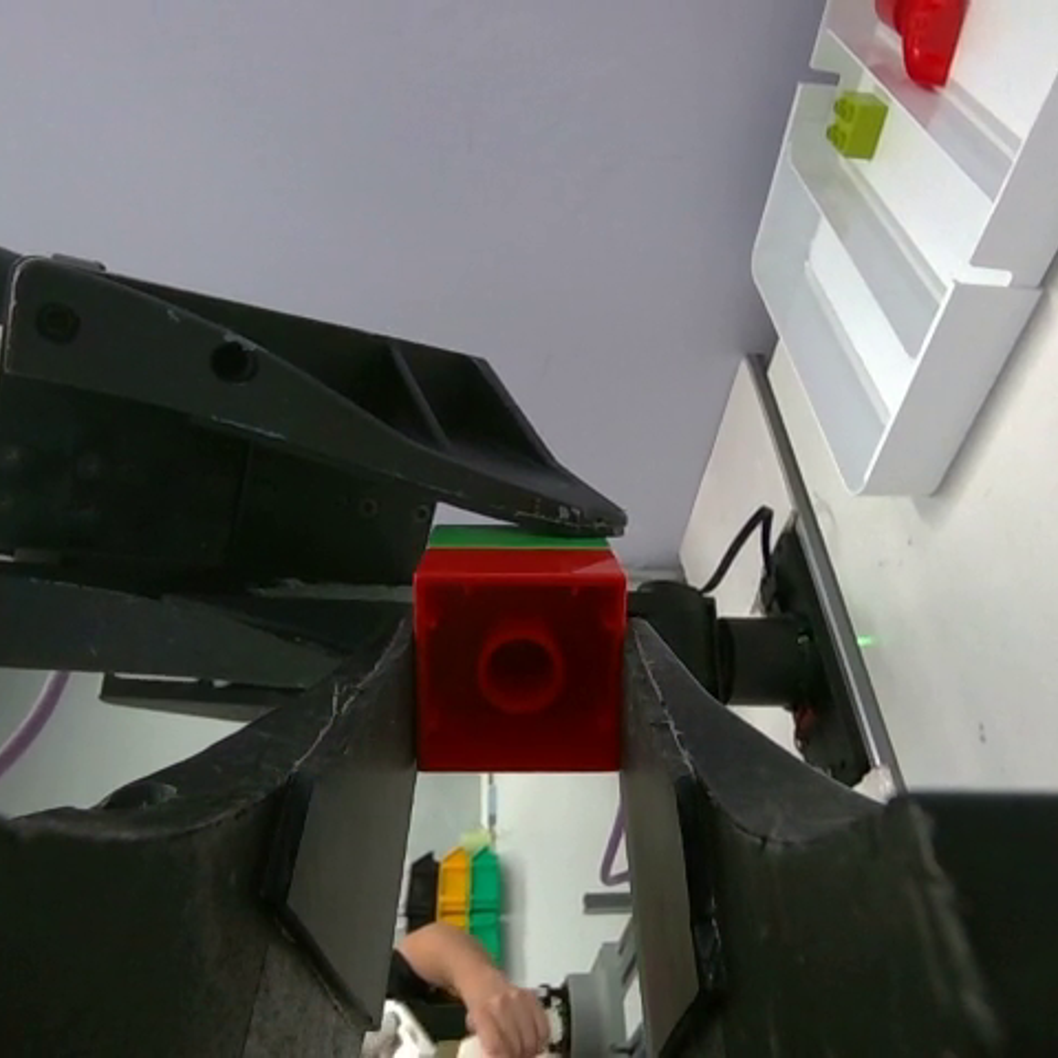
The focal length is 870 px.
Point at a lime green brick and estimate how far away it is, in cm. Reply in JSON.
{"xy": [860, 115], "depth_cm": 52.6}
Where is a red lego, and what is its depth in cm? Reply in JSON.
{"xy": [519, 627], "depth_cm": 12.9}
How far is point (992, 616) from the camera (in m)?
0.410
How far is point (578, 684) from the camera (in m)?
0.131
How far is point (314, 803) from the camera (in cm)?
7.6
